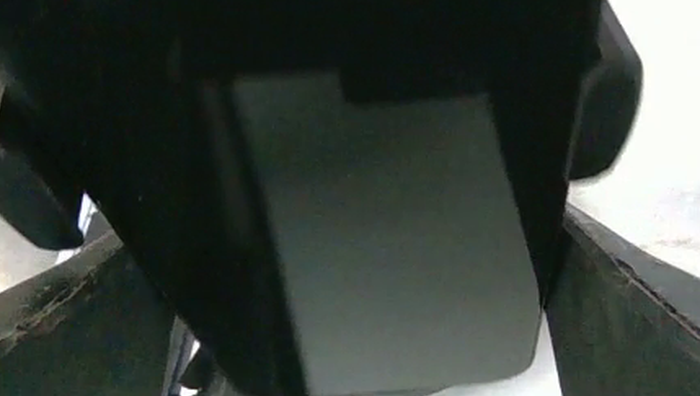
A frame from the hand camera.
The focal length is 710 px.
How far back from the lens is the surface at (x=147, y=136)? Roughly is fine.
9 centimeters
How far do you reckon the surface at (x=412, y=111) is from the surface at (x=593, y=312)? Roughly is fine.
3 centimeters
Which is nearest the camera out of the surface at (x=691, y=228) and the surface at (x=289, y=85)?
The surface at (x=289, y=85)
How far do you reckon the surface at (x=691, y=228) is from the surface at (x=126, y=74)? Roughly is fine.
27 centimeters
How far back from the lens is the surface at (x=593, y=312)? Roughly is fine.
9 centimeters
